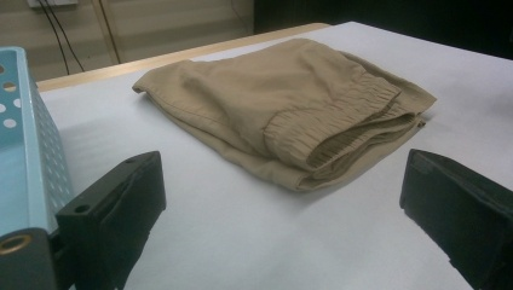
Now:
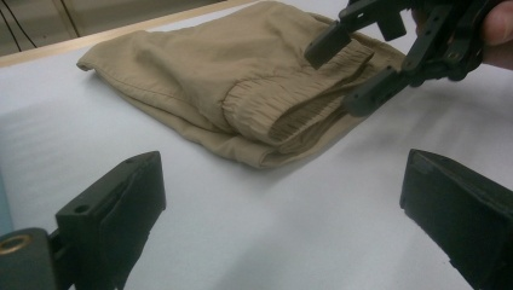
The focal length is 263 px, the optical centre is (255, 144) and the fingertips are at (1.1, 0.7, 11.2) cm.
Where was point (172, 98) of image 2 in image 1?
[216, 122]
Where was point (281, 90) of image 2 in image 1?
[317, 121]
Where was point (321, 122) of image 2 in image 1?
[351, 153]
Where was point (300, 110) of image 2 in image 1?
[332, 140]
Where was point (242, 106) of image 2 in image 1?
[283, 134]
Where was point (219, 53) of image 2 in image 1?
[257, 84]
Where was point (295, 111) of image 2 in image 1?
[328, 141]
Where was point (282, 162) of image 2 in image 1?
[315, 187]
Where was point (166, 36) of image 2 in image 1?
[209, 66]
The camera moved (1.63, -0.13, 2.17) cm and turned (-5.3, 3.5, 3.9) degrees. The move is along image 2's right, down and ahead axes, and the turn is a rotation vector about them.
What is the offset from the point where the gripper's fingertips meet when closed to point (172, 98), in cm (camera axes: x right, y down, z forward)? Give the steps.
Same point in image 1: (216, 122)
Lens distortion: small
With the camera's turn undone = (216, 122) rotated by (5.3, -3.5, -3.9) degrees = (197, 100)
Parallax in x = 197 - 172 = 25 px
Pixels from centre = 197 - 255 = -58 px
Depth = (focal length × move right - pixels from centre × move ahead) / parallax = (263 × 1.63 - (-58) × 2.17) / 25 = (428.69 - (-125.86)) / 25 = 554.55 / 25 = 22.2 cm
Right of the camera = (x - centre x) × depth / focal length = (172 - 255) × 22.2 / 263 = -7.0 cm
Down from the camera = (y - centre y) × depth / focal length = (98 - 144) × 22.2 / 263 = -3.9 cm
Offset = (right, down, depth) - fingertips = (-7.0, -3.9, 22.2) - (1.1, 0.7, 11.2) = (-8.1, -4.6, 11.0) cm
Would the fingertips close on that exact spot? no
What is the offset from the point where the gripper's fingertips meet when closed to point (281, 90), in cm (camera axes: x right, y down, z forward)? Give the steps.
Same point in image 1: (317, 121)
Lens distortion: small, but the parallax is too slight for a reliable depth
Estimated depth ≈ 19.4 cm
Right of the camera = (x - centre x) × depth / focal length = (281 - 255) × 19.4 / 263 = 1.9 cm
Down from the camera = (y - centre y) × depth / focal length = (90 - 144) × 19.4 / 263 = -4.0 cm
Offset = (right, down, depth) - fingertips = (1.9, -4.0, 19.4) - (1.1, 0.7, 11.2) = (0.8, -4.7, 8.2) cm
Would the fingertips close on that exact spot? no
